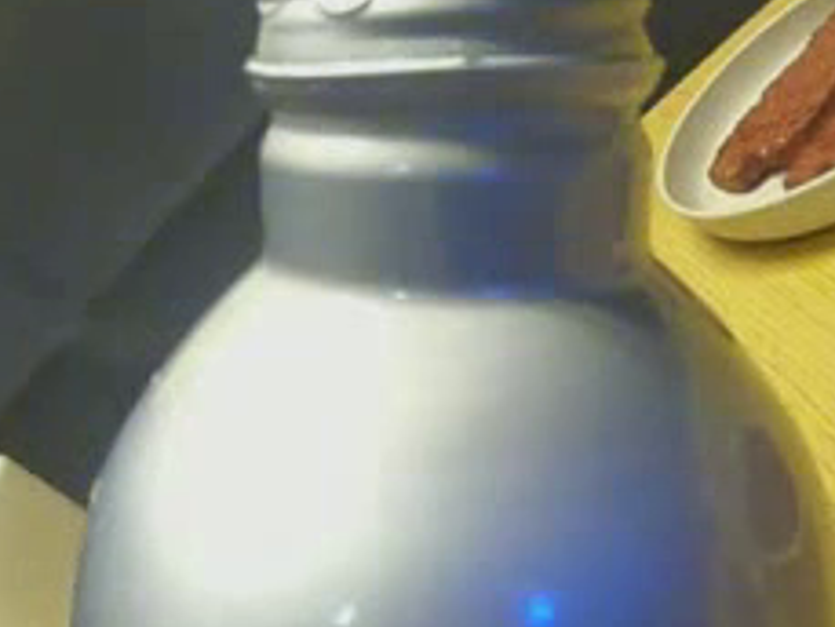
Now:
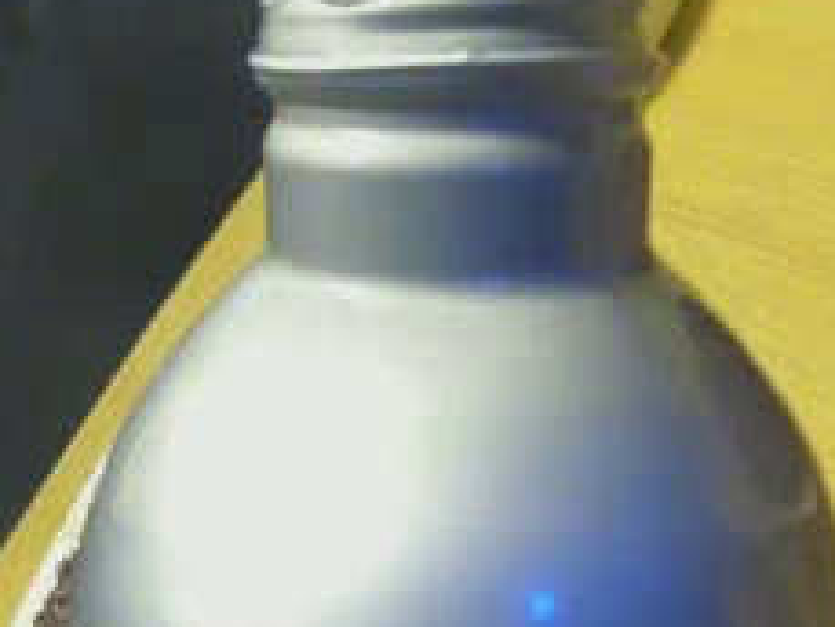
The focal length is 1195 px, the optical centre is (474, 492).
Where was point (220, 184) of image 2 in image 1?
hidden
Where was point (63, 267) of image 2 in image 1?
hidden
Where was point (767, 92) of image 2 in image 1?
out of view
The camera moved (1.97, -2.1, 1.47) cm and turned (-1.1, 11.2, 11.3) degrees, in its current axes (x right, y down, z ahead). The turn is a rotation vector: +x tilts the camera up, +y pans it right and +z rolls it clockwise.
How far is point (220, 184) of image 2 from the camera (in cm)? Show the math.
In image 1: hidden, so can't triangulate
Estimated depth ≈ 73.1 cm
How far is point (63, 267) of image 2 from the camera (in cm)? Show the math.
In image 1: hidden, so can't triangulate
Estimated depth ≈ 70.9 cm
